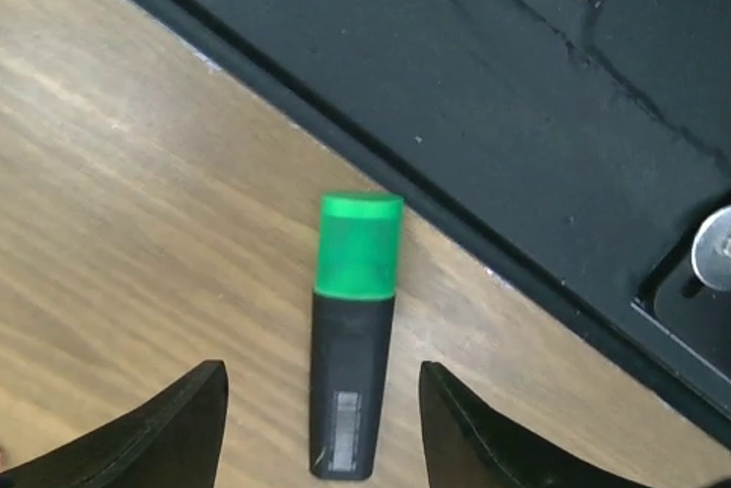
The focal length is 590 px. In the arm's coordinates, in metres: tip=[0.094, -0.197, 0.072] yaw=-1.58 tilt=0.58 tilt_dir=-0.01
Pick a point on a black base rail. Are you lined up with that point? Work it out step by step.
Black base rail: pixel (587, 96)
Going straight down, the gripper lands at: (327, 316)
Offset right in the image ≈ 0.083 m
Offset up in the image ≈ 0.069 m
Image right, in the arm's axes = (cos(yaw), sin(yaw)) = (cos(-1.58), sin(-1.58)) = (-0.009, -1.000)
Image up, in the arm's axes = (-sin(yaw), cos(yaw)) = (1.000, -0.009)
Move = offset right * image right + offset up * image up = 0.083 * (-0.009, -1.000) + 0.069 * (1.000, -0.009) = (0.068, -0.084) m
New position = tip + move = (0.094, -0.197) + (0.068, -0.084) = (0.162, -0.281) m
Distance to move = sqrt(0.068^2 + (-0.084)^2) = 0.108 m
Lined up (within 0.02 m)? 0.108 >= 0.02, so no
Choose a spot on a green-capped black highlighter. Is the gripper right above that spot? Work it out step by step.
Green-capped black highlighter: pixel (356, 279)
Going straight down, the gripper lands at: (327, 316)
Offset right in the image ≈ 0.009 m
Offset up in the image ≈ 0.013 m
Image right, in the arm's axes = (cos(yaw), sin(yaw)) = (cos(-1.58), sin(-1.58)) = (-0.009, -1.000)
Image up, in the arm's axes = (-sin(yaw), cos(yaw)) = (1.000, -0.009)
Move = offset right * image right + offset up * image up = 0.009 * (-0.009, -1.000) + 0.013 * (1.000, -0.009) = (0.013, -0.009) m
New position = tip + move = (0.094, -0.197) + (0.013, -0.009) = (0.107, -0.206) m
Distance to move = sqrt(0.013^2 + (-0.009)^2) = 0.016 m
Lined up (within 0.02 m)? 0.016 < 0.02, so yes
